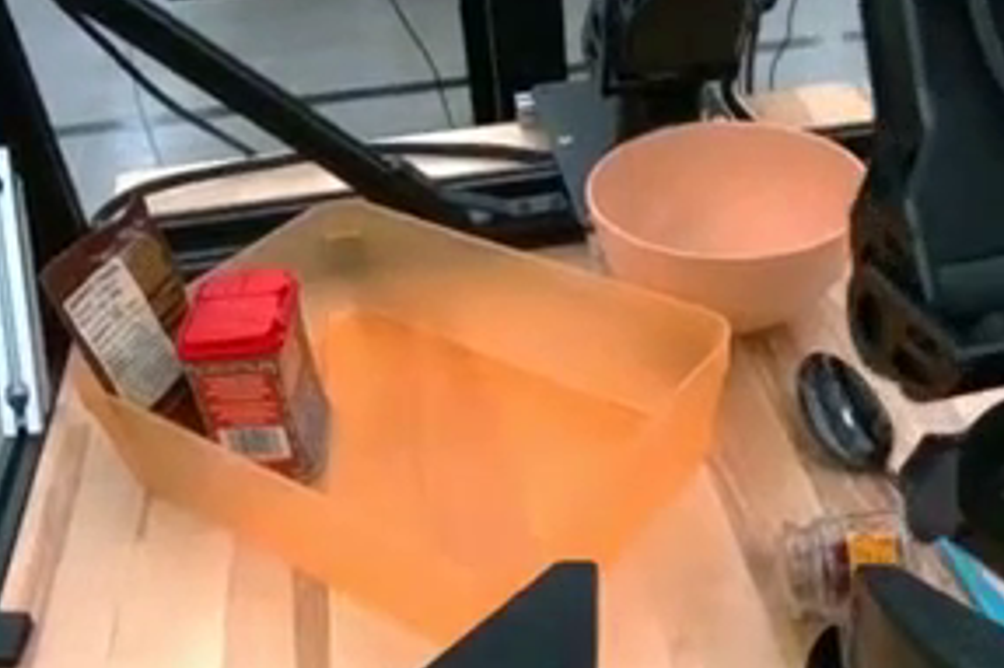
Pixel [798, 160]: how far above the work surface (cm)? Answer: 6.2
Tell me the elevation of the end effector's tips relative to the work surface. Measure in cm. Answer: 28.3
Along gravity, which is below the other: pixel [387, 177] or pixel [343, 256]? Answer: pixel [343, 256]
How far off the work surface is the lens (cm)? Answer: 36.8
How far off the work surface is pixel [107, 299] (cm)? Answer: 9.8
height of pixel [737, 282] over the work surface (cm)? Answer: 5.7
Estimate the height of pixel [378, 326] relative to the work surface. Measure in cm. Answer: 0.0
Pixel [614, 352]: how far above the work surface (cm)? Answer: 2.5
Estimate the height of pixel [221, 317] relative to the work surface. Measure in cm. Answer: 8.3
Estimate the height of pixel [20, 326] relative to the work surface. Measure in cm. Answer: 2.9
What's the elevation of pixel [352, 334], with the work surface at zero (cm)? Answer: 0.0
